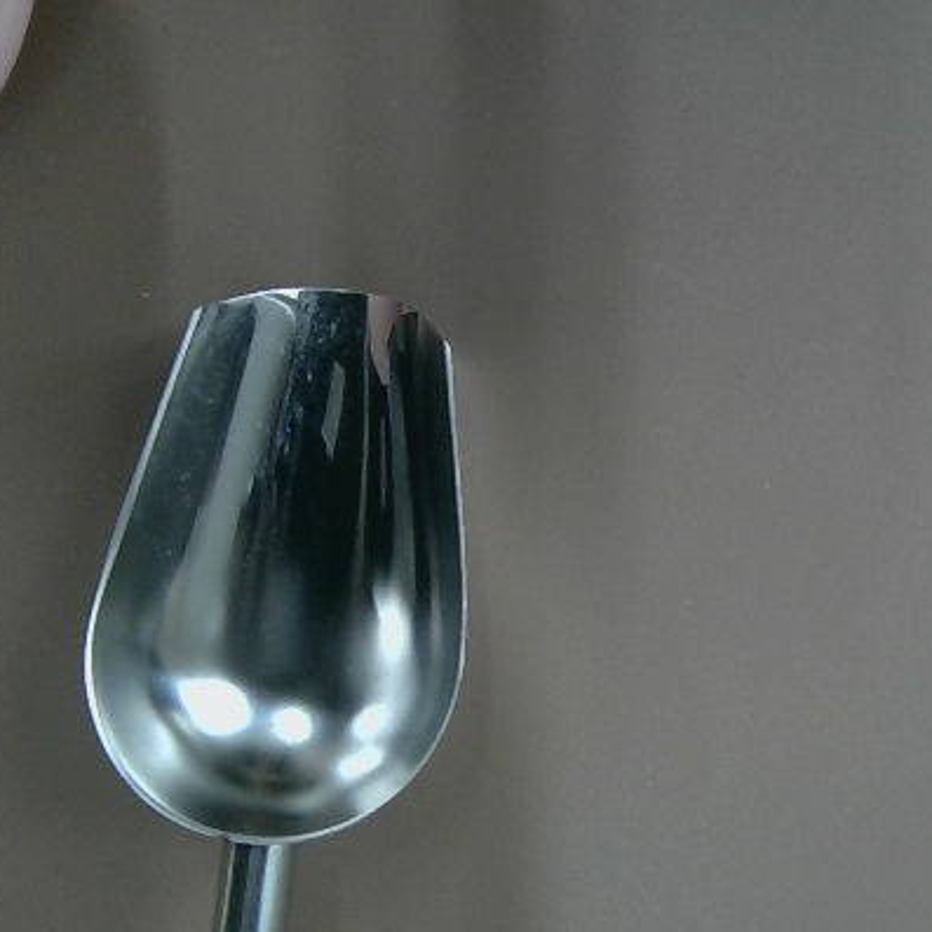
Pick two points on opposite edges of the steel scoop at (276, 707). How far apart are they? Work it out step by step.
Real size ≈ 9.3 cm
Endpoints: (92, 707), (449, 707)
Apparent size = 449 - 92 = 357 px
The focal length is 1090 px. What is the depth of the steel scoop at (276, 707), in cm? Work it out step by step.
Depth = focal length × real size / apparent size = 1090 × 9.3 / 357 = 28.4 cm
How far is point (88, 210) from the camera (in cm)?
31.2
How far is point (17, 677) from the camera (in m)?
0.33
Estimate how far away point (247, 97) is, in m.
0.31
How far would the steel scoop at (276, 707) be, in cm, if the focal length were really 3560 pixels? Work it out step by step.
Depth = focal length × real size / apparent size = 3560 × 9.3 / 357 = 92.7 cm
